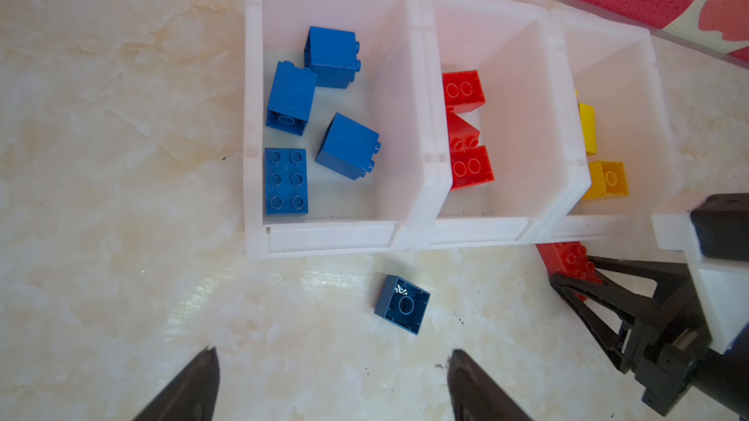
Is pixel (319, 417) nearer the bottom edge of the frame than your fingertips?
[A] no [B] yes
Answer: [B] yes
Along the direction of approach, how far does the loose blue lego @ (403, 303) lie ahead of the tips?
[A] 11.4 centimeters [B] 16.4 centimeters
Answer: [A] 11.4 centimeters
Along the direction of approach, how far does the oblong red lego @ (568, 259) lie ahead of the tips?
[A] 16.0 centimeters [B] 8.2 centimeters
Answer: [A] 16.0 centimeters
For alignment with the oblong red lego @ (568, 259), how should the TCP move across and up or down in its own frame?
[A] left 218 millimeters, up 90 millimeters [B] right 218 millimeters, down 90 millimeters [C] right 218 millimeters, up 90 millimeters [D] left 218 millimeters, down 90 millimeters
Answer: [B] right 218 millimeters, down 90 millimeters
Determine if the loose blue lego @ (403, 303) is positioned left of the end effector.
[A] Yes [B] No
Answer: [B] No
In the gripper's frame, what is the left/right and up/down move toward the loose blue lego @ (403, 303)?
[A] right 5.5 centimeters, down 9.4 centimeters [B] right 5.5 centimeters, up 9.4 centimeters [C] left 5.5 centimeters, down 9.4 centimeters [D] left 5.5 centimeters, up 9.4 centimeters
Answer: [A] right 5.5 centimeters, down 9.4 centimeters
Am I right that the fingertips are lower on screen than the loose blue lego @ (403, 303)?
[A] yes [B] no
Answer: [A] yes
